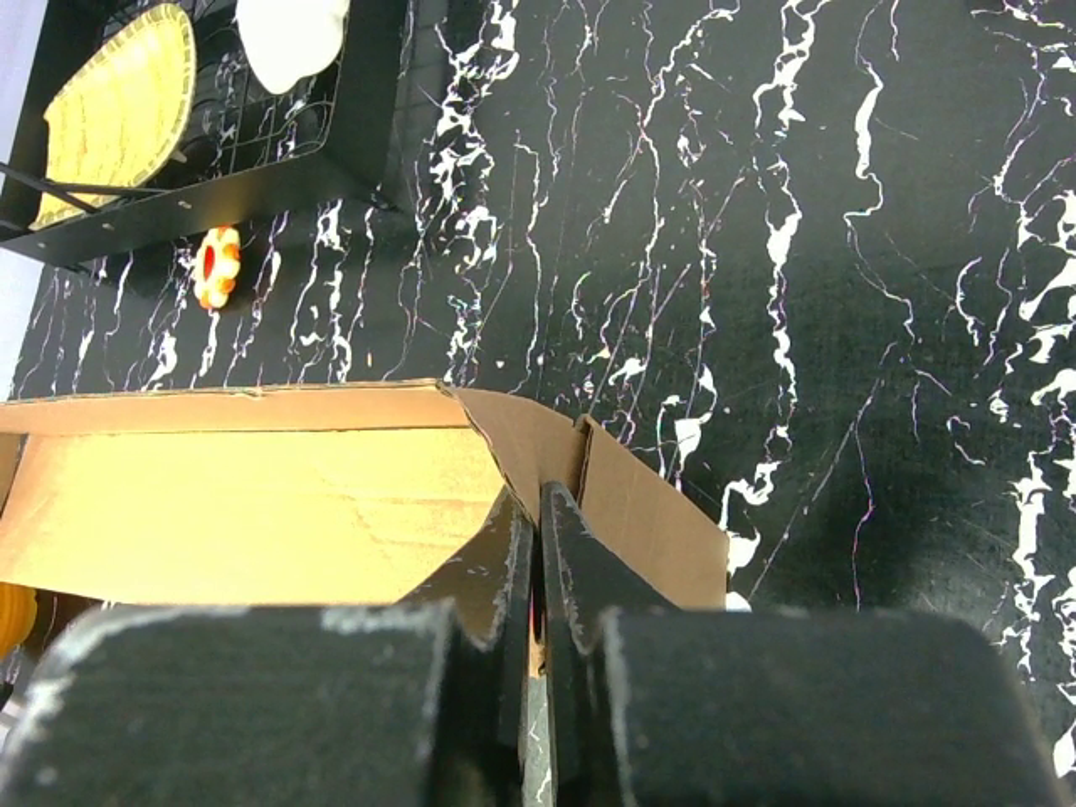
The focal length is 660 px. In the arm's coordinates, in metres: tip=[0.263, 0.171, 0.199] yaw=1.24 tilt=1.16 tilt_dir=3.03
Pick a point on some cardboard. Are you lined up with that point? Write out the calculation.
Cardboard: pixel (290, 495)
Where the gripper would land, going straight down: (723, 534)
Offset right in the image ≈ -0.090 m
Offset up in the image ≈ 0.006 m
Image right, in the arm's axes = (cos(yaw), sin(yaw)) = (cos(1.24), sin(1.24)) = (0.325, 0.946)
Image up, in the arm's axes = (-sin(yaw), cos(yaw)) = (-0.946, 0.325)
Move = offset right · image right + offset up · image up = -0.090 · (0.325, 0.946) + 0.006 · (-0.946, 0.325) = (-0.035, -0.083) m
Goal = tip + move = (0.263, 0.171) + (-0.035, -0.083) = (0.228, 0.088) m
Distance to move = √((-0.035)² + (-0.083)²) = 0.090 m
Lined up (within 0.02 m)? 0.090 ≥ 0.02, so no
